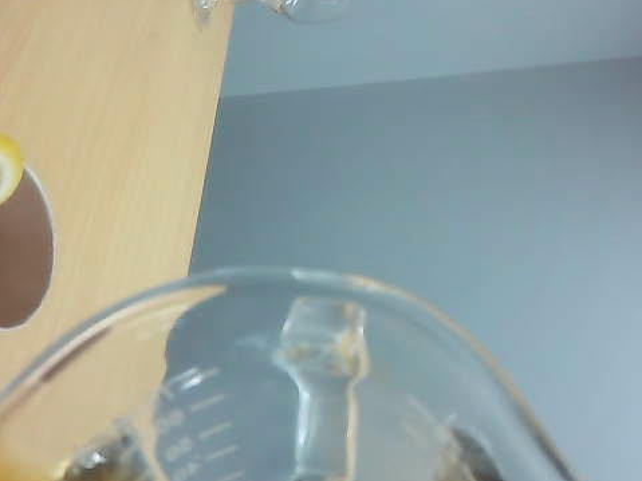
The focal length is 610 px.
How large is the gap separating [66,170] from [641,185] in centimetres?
166.2

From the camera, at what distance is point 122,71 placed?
58.2 cm

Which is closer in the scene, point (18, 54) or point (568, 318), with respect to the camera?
point (18, 54)

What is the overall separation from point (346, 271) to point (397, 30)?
81.8 centimetres

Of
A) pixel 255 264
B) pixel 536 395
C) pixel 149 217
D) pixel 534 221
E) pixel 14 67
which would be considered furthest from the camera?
pixel 255 264

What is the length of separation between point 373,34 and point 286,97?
0.436m

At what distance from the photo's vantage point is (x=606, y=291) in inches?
62.17

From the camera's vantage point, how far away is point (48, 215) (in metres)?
0.298

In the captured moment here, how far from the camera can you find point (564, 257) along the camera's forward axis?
5.434ft

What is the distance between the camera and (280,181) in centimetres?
204.6

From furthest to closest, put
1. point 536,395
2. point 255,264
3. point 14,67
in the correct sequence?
1. point 255,264
2. point 536,395
3. point 14,67

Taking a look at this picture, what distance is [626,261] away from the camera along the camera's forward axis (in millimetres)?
1606

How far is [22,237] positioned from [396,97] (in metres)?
1.945

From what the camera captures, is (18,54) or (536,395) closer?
(18,54)

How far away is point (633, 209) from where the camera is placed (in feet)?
5.510

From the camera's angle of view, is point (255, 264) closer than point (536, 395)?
No

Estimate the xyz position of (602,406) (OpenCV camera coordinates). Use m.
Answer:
(0.668, 0.394, 1.445)

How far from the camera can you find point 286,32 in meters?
2.036

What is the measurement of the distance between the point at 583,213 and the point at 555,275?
0.219 metres

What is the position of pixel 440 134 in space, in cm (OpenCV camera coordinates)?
(39.6, -35.2, 199.2)

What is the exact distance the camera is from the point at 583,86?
1.953 metres

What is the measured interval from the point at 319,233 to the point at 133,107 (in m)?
1.309

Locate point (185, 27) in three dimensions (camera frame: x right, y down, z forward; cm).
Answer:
(-16.6, -26.2, 74.8)
